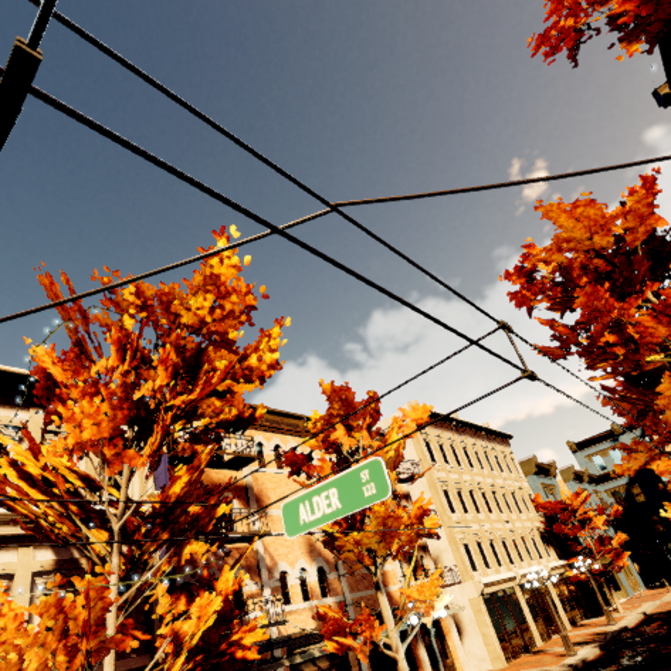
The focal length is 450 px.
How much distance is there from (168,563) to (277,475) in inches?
384

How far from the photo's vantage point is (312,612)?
15.6 m

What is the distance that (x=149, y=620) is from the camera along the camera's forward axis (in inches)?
437

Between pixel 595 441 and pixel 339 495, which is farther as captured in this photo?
pixel 595 441

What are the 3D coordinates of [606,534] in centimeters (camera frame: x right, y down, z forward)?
(2562, 1916, 4417)

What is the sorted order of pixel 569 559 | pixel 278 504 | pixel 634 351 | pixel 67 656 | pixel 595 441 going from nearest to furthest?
pixel 67 656 → pixel 634 351 → pixel 278 504 → pixel 569 559 → pixel 595 441

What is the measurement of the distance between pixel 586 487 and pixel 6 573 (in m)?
51.0

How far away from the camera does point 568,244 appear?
35.2 feet

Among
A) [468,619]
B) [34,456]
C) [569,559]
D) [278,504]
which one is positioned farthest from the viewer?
[569,559]

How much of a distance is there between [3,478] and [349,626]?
32.1 ft

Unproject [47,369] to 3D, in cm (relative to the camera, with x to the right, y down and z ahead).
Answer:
(-596, 72, 888)

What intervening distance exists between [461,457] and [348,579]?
47.3 ft

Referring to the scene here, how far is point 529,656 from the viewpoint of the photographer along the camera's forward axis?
22.1m

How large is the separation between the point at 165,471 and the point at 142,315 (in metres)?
6.68

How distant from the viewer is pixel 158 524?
962 cm

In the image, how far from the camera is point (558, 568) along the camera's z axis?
102ft

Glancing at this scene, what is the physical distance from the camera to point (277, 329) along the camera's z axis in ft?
32.7

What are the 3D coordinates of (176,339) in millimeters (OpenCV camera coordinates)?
(-3056, 111, 8449)

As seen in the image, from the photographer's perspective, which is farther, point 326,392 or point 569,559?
point 569,559

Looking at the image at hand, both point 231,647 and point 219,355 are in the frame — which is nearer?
point 231,647

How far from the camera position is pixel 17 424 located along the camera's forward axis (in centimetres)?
1147

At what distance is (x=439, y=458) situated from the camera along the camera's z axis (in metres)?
27.3

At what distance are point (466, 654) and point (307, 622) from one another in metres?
11.3
